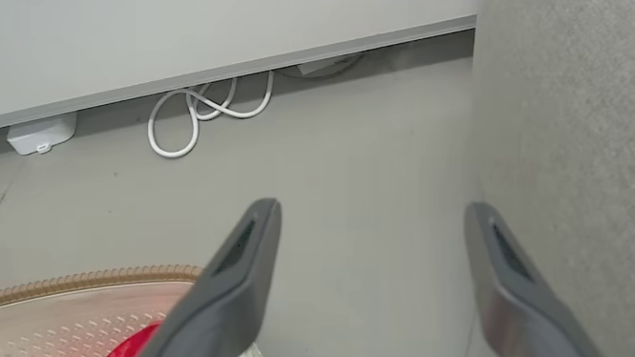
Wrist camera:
How far off is the spot at <595, 284> from the spot at <629, 143>? [mm] Roughly is fine.

53

If I'm looking through this camera, how far away is the spot at <552, 147>? [mm] Roughly is fine.

197

Can you tell me which is farther away, the spot at <308, 294> or the spot at <575, 146>?

spot at <308, 294>

Depth-wise, which is further back, the spot at <595, 284> or the spot at <131, 2>?

spot at <131, 2>

From the camera, how far is the spot at <602, 320>? [mm] Roughly is fine.

154

